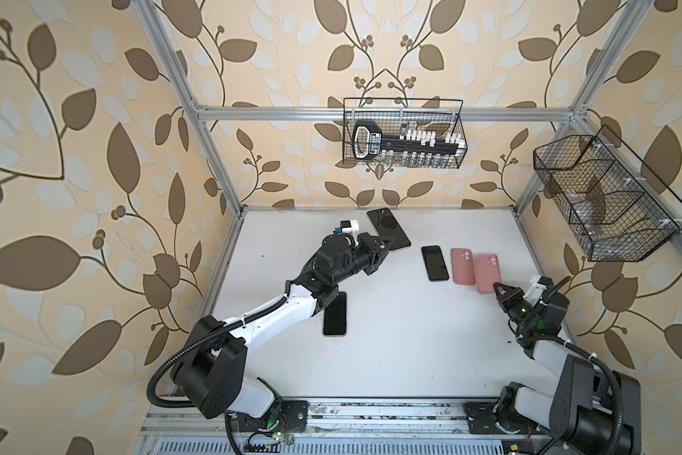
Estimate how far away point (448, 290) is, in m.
0.988
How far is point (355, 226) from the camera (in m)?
0.766
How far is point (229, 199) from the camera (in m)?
1.200
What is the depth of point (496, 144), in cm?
102.9
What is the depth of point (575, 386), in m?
0.441
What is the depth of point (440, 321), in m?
0.922
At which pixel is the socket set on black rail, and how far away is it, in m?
(369, 140), 0.845 m
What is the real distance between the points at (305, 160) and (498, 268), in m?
0.760
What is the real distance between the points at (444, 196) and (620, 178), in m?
0.566
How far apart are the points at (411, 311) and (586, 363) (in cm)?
52.0
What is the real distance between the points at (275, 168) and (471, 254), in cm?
79.2
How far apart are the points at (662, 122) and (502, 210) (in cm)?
57.5
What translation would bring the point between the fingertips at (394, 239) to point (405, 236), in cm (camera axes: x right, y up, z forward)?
2.9, 0.7, 1.4
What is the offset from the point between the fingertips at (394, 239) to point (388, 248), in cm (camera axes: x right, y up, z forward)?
-1.9, -2.2, -3.7
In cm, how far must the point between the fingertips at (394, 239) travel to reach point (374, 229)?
5.9
